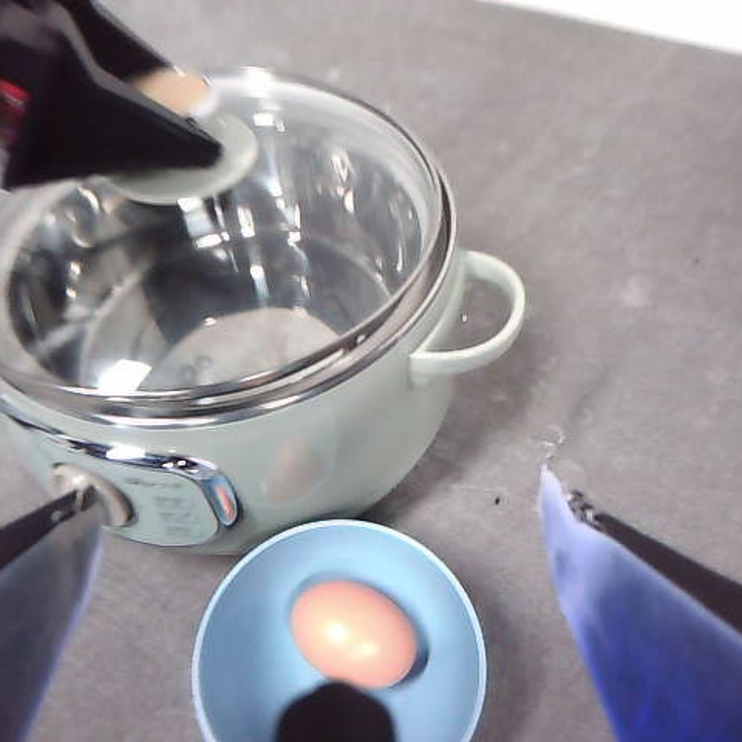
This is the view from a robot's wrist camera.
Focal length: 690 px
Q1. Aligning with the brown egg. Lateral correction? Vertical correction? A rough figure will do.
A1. right 13 mm and down 150 mm

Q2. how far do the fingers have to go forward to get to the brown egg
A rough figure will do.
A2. 144 mm

